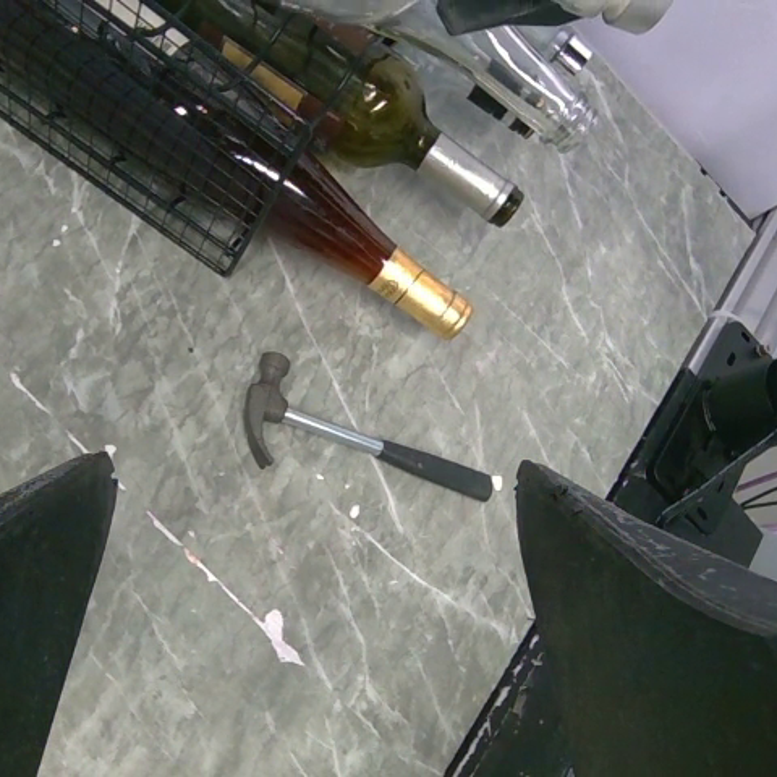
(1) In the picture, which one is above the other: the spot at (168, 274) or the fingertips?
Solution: In the picture, the spot at (168, 274) is above the fingertips.
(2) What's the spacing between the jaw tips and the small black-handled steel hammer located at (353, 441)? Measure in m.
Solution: Around 0.268 metres to the small black-handled steel hammer located at (353, 441).
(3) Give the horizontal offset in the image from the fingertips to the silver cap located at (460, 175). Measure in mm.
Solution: 79 millimetres right or so.
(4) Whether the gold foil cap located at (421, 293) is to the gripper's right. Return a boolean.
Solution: True
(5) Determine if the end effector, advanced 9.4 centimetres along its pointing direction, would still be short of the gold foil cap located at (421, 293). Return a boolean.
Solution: True
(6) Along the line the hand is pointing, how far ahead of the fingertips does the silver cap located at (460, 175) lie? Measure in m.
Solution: About 0.309 metres along the axis.
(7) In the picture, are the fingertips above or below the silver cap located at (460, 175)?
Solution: The fingertips appear below the silver cap located at (460, 175) in the picture.
